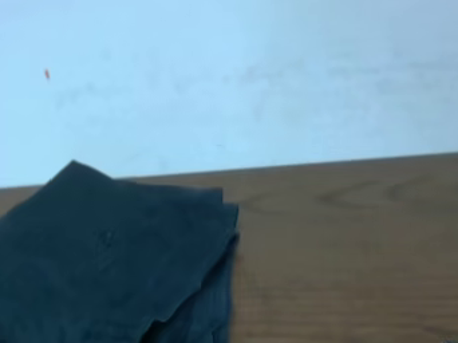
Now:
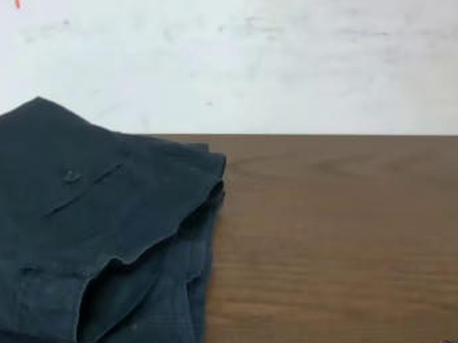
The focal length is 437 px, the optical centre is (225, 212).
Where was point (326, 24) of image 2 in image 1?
[321, 67]
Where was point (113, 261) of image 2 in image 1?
[154, 323]
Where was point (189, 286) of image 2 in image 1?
[214, 332]
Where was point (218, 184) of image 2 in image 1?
[234, 236]
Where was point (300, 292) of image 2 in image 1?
[307, 324]
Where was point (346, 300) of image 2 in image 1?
[346, 329]
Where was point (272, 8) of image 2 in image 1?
[271, 58]
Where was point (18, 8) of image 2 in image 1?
[48, 80]
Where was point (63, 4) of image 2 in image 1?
[87, 73]
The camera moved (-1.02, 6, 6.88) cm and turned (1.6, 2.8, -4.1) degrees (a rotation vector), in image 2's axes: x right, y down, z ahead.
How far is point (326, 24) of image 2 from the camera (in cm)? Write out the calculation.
Same point in image 1: (321, 67)
Lens distortion: small
With the camera's turn undone = (321, 67) rotated by (-1.6, -2.8, 4.1) degrees = (308, 88)
Parallax in y = 88 - 24 = 64 px
Pixels from centre = 88 - 212 = -124 px
Depth = (focal length × move down - pixels from centre × move ahead) / parallax = (437 × 6 - (-124) × 6.88) / 64 = (2622 - (-853.12)) / 64 = 3475.12 / 64 = 54.3 cm
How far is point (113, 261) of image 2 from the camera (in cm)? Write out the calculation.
Same point in image 1: (154, 323)
Lens distortion: small
With the camera's turn undone = (154, 323) rotated by (-1.6, -2.8, 4.1) degrees = (123, 331)
Parallax in y = 331 - 261 = 70 px
Pixels from centre = 331 - 212 = 119 px
Depth = (focal length × move down - pixels from centre × move ahead) / parallax = (437 × 6 - 119 × 6.88) / 70 = (2622 - 818.72) / 70 = 1803.28 / 70 = 25.8 cm
